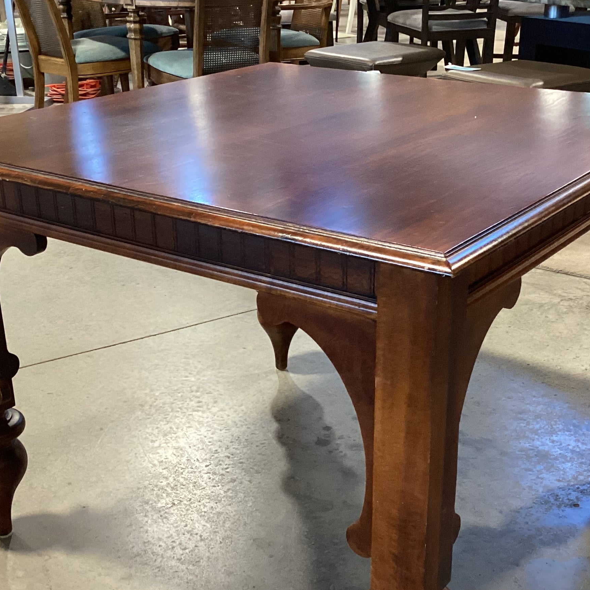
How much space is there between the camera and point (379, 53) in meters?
3.44

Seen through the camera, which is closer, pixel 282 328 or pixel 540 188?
pixel 540 188

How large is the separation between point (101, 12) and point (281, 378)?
13.2 feet

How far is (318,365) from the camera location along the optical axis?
6.73 ft

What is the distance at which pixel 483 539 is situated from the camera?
1432 millimetres

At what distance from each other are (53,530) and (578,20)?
283cm

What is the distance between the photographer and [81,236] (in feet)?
3.43

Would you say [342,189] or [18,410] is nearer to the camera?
[342,189]

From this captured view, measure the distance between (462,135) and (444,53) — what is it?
4553 millimetres

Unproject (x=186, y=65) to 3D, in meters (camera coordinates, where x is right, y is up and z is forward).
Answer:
(-0.46, 0.97, 3.80)

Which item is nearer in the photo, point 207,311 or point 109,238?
point 109,238

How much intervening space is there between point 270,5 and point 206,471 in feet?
8.88

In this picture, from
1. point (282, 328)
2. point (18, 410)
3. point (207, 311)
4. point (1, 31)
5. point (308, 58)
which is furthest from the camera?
point (1, 31)

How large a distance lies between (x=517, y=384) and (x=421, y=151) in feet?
3.15

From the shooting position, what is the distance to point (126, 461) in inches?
65.7

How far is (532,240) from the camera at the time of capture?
96 cm

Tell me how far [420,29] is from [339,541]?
385cm

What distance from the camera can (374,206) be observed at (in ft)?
2.94

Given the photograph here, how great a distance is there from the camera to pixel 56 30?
3.89 m

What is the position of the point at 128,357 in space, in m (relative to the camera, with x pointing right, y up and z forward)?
(-0.39, -0.15, 2.09)

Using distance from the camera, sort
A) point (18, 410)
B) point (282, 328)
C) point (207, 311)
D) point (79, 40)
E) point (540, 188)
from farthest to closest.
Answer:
point (79, 40) → point (207, 311) → point (282, 328) → point (18, 410) → point (540, 188)

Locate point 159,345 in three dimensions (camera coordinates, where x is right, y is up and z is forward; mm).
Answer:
(-329, -123, 2151)

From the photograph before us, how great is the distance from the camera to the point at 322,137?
1.18m
